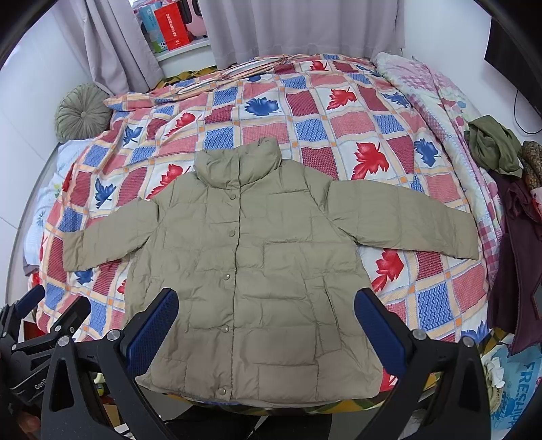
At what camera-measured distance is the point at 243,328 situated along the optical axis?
1.159ft

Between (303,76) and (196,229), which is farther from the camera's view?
(303,76)

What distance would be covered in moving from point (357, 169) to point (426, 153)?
28.2 centimetres

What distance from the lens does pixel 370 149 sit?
0.507m

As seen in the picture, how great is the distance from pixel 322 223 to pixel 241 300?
0.758ft

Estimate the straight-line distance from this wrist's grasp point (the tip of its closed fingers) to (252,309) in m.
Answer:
0.267

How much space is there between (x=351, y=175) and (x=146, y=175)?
24.70 inches

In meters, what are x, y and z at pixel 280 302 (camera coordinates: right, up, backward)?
(0.029, -0.133, -0.372)

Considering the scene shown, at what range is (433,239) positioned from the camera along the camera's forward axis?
1.174ft

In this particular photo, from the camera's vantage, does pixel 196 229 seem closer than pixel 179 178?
Yes

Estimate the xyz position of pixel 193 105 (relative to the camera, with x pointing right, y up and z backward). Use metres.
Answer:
(-0.289, 0.510, -0.696)

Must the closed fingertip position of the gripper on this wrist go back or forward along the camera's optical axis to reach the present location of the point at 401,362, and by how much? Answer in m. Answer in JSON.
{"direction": "back", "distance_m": 0.072}

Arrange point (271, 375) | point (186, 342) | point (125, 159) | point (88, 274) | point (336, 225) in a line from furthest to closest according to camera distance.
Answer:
point (125, 159) > point (88, 274) > point (336, 225) > point (186, 342) > point (271, 375)

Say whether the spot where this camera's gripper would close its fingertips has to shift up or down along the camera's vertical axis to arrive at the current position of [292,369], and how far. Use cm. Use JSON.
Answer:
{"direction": "down", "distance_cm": 19.9}

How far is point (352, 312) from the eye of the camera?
0.342 m

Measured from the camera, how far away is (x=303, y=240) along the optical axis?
1.393ft

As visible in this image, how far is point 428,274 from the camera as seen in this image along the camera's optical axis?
0.352 metres

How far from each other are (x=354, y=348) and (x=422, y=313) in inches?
6.96

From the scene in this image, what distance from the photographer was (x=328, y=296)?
37.1 cm

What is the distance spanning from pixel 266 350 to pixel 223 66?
122.5 cm

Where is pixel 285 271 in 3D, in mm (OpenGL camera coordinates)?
(40, -80, -401)

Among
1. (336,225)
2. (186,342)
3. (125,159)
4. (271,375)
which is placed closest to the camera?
(271,375)

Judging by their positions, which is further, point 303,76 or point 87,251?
point 303,76

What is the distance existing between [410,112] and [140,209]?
98.5 centimetres

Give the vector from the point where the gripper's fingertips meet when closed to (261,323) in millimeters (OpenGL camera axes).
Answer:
(-8, -132, -226)

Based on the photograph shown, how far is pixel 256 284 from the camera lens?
39.5 cm

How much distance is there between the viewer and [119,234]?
486mm
